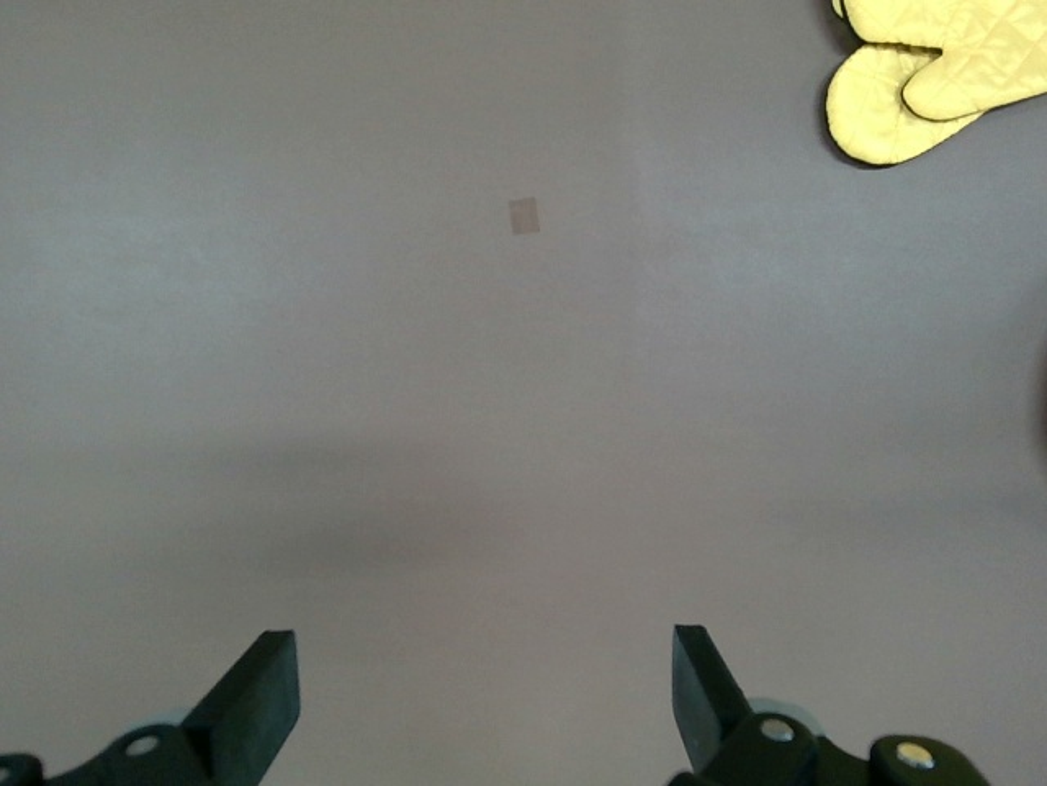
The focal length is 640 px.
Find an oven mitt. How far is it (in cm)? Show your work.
Pixel: (874, 126)
Edge pixels: (855, 50), (922, 151)
Size in the image = √((922 − 855)² + (151 − 50)²) = 121 px
Actual size ≈ 10.0 cm
Distance from the camera = focal length × actual size ÷ size in the image = 640 × 10.0 ÷ 121 = 52.9 cm
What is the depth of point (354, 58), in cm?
54.1
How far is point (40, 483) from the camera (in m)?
0.594
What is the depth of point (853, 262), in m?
0.548
